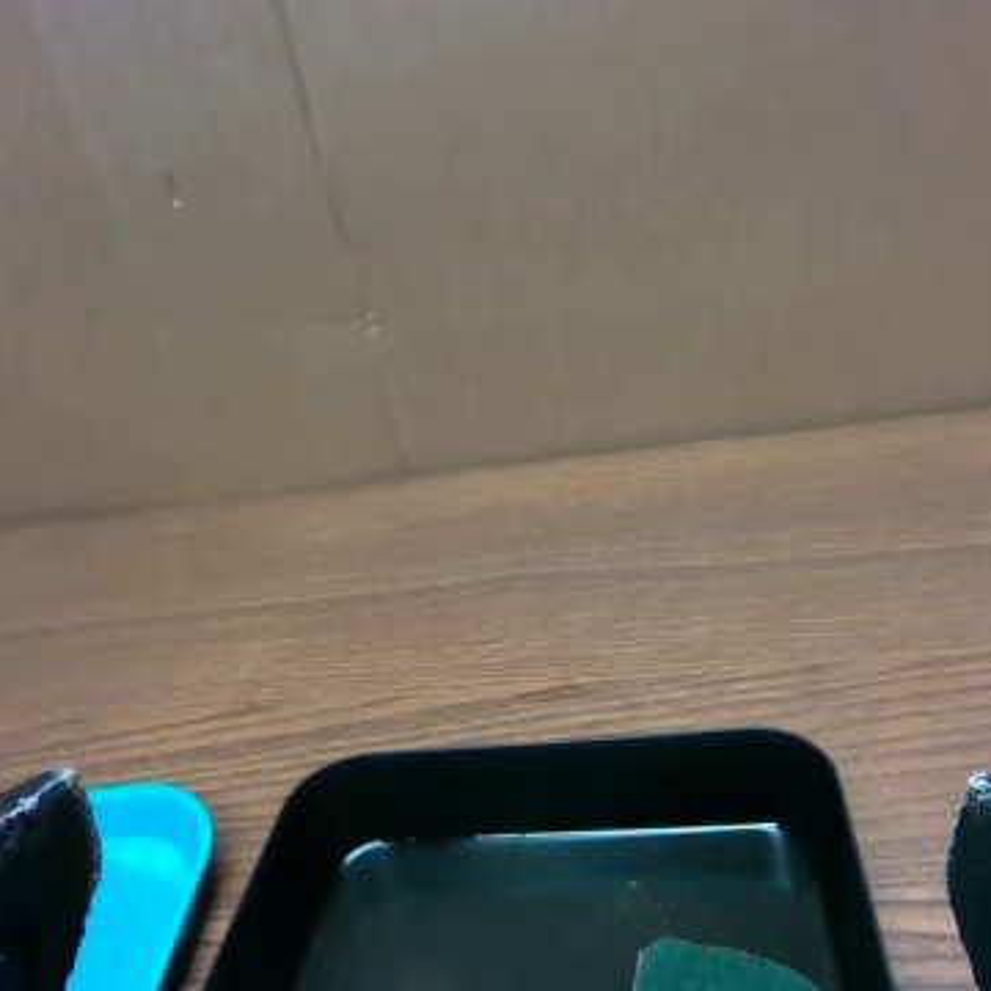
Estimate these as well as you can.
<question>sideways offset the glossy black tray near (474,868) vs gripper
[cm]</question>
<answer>Approximately 1.7 centimetres left.</answer>
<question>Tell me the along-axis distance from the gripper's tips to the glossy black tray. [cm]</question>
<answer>The glossy black tray is 16.6 centimetres ahead.</answer>
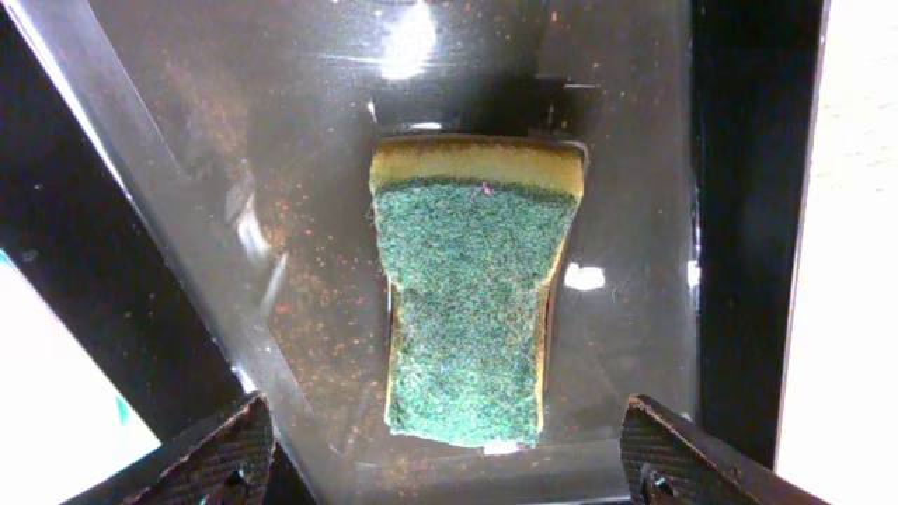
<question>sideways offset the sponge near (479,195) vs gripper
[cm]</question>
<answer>Approximately 0.8 centimetres right.</answer>
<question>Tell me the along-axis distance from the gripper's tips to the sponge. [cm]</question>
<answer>The sponge is 3.7 centimetres ahead.</answer>
